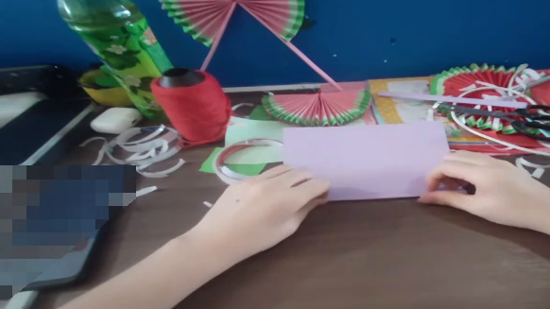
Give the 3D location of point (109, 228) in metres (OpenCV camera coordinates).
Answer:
(-0.143, 0.089, 0.298)

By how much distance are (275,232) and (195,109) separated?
0.194 meters

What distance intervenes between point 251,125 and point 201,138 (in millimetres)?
61

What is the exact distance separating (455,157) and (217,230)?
0.207 meters

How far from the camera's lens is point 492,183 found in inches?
8.16

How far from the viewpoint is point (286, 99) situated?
0.415 meters

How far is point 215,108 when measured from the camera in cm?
35.2

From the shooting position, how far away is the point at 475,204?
0.724 ft

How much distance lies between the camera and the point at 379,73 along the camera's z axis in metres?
0.726

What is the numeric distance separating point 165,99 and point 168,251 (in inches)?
7.85

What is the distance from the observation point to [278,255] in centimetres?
24.2

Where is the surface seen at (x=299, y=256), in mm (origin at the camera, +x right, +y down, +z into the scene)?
(20, 111, 237)

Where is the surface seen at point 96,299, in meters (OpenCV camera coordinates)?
(-0.104, 0.116, 0.195)

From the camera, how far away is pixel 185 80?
0.331 meters

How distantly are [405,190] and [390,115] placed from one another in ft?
0.481

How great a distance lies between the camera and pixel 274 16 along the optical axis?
371 mm

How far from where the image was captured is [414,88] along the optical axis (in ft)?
1.316

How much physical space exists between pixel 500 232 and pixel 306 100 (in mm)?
299
